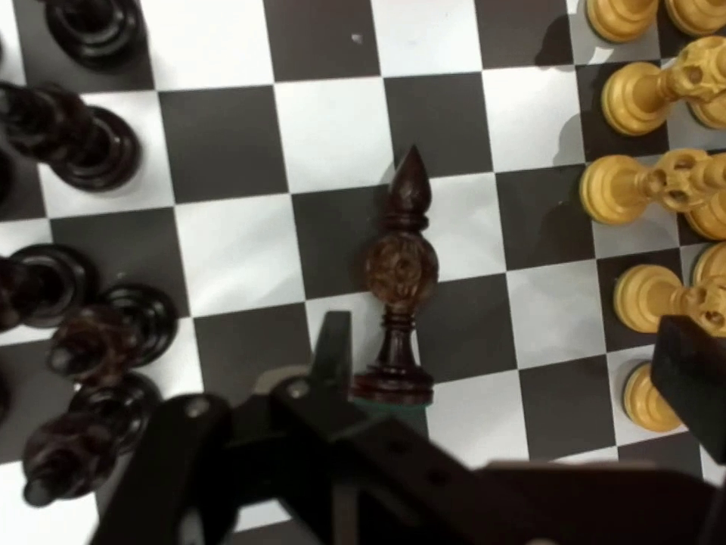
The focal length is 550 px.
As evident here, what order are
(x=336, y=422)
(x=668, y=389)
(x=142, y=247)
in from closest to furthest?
(x=336, y=422) < (x=668, y=389) < (x=142, y=247)

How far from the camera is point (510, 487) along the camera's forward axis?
0.08 metres

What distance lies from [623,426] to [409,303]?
0.12m

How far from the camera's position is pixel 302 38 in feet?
0.67

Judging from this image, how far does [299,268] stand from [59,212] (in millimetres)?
81

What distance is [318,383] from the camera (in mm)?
119

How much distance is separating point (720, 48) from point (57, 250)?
0.22 meters

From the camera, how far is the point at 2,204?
19.1 cm

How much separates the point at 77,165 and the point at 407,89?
116mm

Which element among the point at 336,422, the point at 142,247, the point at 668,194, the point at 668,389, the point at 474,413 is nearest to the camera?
the point at 336,422

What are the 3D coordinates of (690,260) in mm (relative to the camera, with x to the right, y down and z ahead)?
(140, -5, 228)

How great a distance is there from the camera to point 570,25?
0.22 meters

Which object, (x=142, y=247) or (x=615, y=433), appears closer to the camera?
(x=142, y=247)

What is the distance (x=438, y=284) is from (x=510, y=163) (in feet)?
0.18

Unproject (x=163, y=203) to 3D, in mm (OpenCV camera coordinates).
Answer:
(-69, -24, 198)

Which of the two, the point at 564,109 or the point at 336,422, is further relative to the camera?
the point at 564,109

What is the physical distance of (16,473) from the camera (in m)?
0.19

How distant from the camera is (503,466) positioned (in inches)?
3.75

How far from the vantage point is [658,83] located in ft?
0.65

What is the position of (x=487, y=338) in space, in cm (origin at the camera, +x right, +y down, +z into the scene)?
(5.0, 2.6, 21.7)

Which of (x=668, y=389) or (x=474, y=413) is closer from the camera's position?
(x=668, y=389)

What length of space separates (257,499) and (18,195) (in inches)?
5.45

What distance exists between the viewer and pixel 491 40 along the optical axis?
213mm
